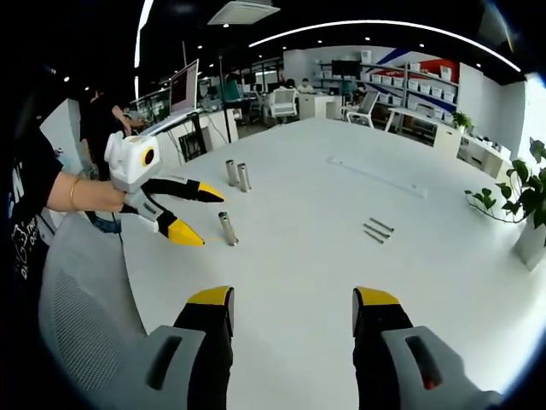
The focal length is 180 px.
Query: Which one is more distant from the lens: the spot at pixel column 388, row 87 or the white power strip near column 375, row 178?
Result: The spot at pixel column 388, row 87.
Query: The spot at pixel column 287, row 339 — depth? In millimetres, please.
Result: ~166 millimetres.
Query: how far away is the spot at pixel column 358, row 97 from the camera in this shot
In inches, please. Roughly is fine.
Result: ~146 inches.
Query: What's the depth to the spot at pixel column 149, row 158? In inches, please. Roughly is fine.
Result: ~7 inches.
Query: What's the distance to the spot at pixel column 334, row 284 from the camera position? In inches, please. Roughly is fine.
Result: ~9 inches.
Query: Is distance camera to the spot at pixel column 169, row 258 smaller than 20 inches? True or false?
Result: True.
